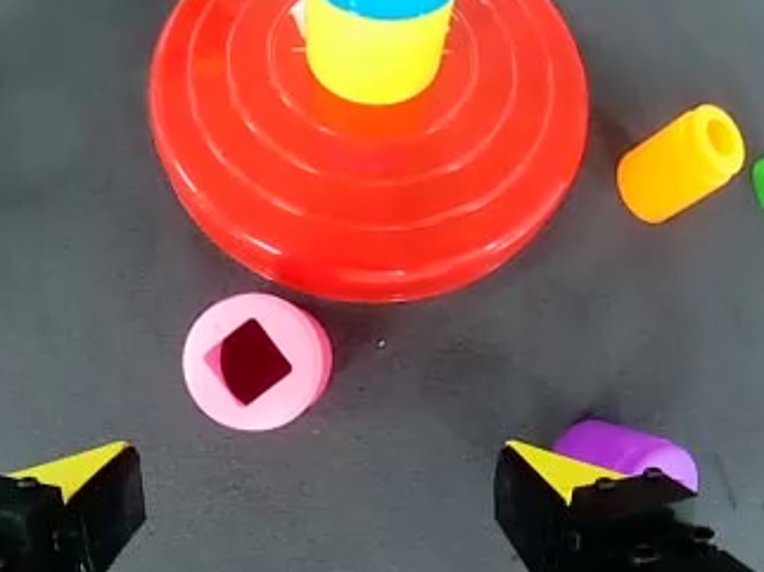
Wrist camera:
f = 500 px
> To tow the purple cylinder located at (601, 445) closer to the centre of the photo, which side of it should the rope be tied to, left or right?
Left.
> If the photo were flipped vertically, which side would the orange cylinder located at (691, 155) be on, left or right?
Right.
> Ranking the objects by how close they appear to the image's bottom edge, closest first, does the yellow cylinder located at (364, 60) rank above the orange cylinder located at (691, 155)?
No.
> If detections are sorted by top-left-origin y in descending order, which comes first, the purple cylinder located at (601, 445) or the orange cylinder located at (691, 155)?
The purple cylinder.
